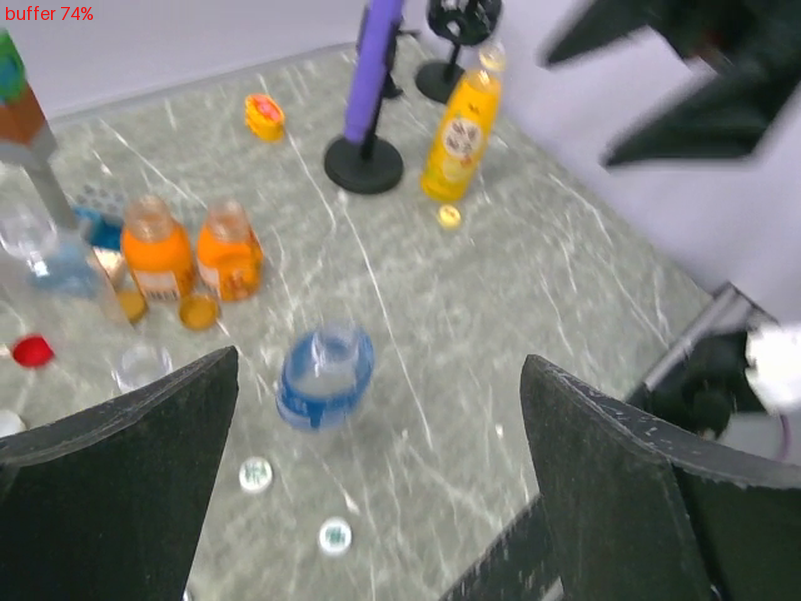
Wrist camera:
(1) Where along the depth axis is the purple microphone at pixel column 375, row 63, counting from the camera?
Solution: Around 0.519 m
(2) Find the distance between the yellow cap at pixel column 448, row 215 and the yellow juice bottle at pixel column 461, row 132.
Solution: Around 0.119 m
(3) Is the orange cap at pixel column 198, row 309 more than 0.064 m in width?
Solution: No
